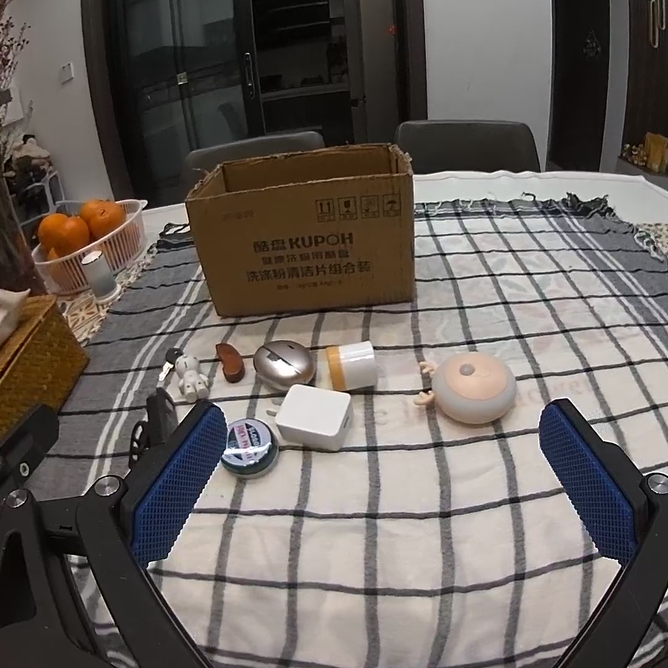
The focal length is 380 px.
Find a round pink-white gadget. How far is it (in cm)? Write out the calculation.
Pixel: (474, 388)
Edge pixels: (430, 380), (515, 396)
Span in the image = √((515 - 430)² + (396 - 380)²) = 86 px
Physical span ≈ 7.1 cm
Depth = focal length · physical span / span in the image = 380 · 7.1 / 86 = 31.4 cm
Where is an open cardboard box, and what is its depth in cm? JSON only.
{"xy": [308, 240], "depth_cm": 37.2}
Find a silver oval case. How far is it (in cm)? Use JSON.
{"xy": [283, 362], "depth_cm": 32.3}
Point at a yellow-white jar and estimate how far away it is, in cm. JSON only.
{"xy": [352, 365], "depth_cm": 31.0}
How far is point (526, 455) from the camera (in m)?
0.26
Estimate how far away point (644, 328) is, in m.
0.36
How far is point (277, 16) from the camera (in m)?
2.48
